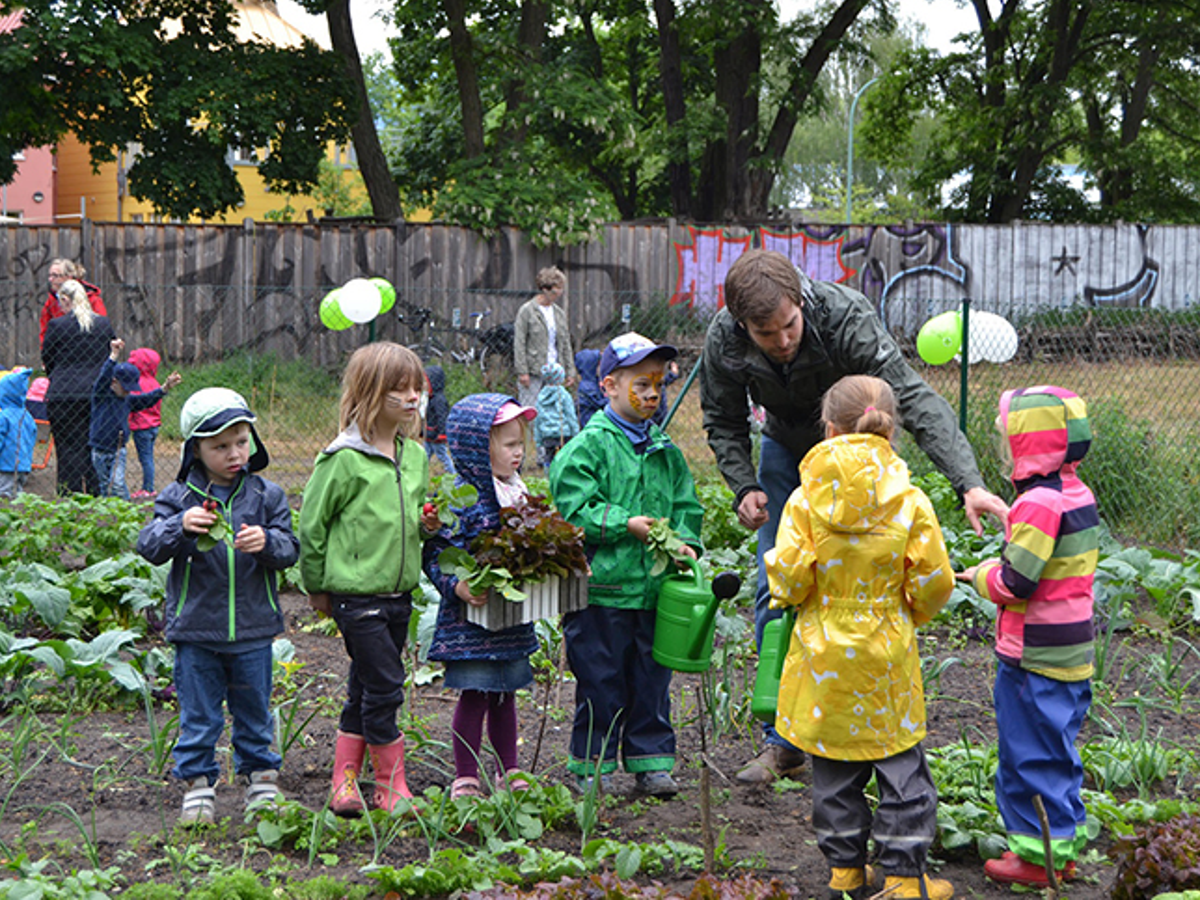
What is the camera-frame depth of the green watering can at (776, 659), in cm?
355.7
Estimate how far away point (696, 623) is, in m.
3.830
